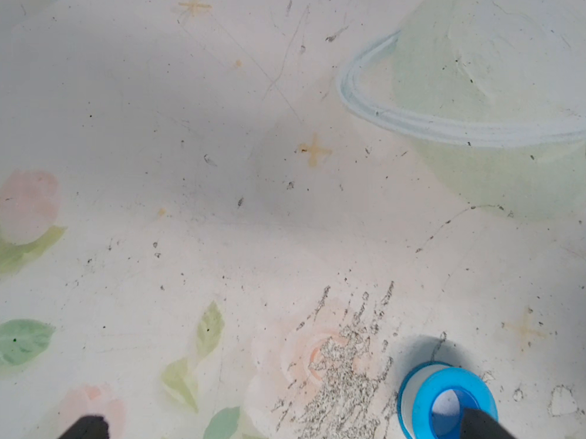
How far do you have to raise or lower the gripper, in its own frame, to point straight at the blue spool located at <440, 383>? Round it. down 0.12 metres
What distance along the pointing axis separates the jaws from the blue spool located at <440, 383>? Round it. roughly 0.10 metres
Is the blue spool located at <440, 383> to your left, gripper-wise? no
